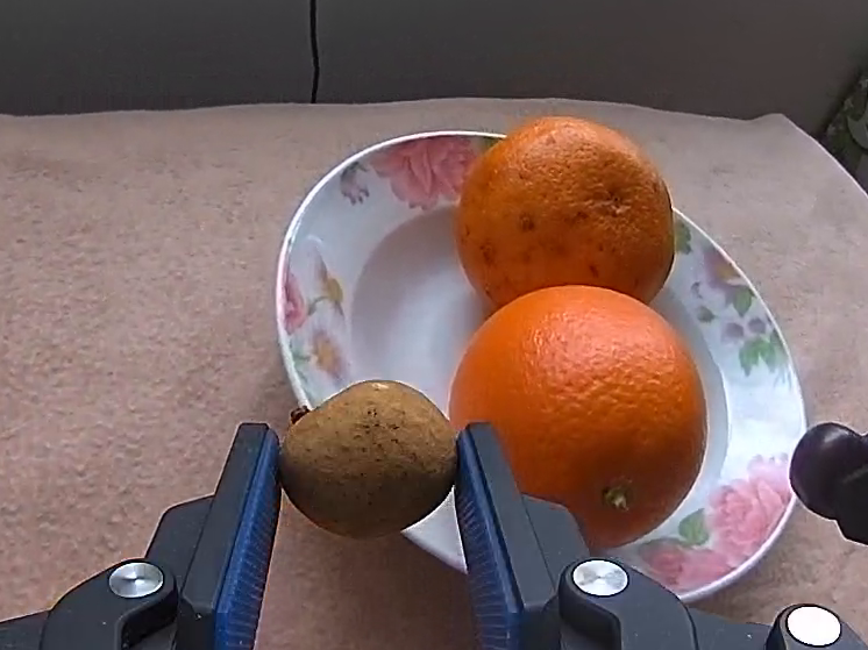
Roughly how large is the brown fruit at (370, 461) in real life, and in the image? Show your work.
Actual size ≈ 3.0 cm
Opposite edges: (292, 504), (447, 419)
Apparent size = √((447 - 292)² + (504 - 419)²) = 177 px
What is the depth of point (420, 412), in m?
0.116
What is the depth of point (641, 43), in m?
0.552
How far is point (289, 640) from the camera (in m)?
0.155
